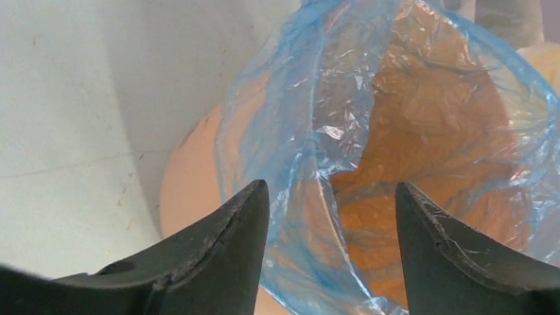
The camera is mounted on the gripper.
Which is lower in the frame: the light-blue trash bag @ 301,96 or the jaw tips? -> the jaw tips
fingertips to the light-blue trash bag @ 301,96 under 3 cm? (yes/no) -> no
